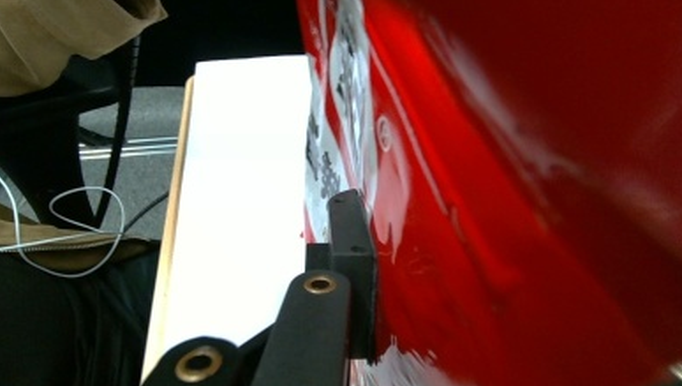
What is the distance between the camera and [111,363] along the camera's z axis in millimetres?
277

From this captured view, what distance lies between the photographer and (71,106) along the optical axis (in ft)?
1.179

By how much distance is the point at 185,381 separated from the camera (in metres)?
0.052

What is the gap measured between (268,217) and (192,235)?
0.060 m

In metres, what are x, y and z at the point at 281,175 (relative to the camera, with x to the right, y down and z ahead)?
(-0.053, -0.016, 0.338)

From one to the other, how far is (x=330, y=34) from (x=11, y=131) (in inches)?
14.83

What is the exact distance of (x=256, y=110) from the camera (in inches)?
15.73

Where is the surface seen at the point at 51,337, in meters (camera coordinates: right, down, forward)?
(-0.198, 0.099, 0.255)

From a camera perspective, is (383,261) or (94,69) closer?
(383,261)

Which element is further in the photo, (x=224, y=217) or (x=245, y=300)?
(x=224, y=217)

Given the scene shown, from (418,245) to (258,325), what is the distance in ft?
0.671

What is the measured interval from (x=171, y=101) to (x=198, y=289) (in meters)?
1.394

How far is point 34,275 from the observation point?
11.29 inches

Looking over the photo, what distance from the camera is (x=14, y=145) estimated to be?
34.8 centimetres

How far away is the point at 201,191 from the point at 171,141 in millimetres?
1116

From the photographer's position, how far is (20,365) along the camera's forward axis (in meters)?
0.228

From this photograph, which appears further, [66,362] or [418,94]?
[66,362]

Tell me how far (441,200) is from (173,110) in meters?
1.548

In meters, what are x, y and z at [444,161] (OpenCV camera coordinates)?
(0.017, -0.005, 0.063)

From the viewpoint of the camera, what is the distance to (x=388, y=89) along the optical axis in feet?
0.249

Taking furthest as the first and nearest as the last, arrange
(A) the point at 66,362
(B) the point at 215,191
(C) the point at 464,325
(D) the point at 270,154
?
(D) the point at 270,154 → (B) the point at 215,191 → (A) the point at 66,362 → (C) the point at 464,325

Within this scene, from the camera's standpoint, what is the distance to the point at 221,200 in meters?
0.318

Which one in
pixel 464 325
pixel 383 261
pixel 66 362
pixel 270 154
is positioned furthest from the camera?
pixel 270 154
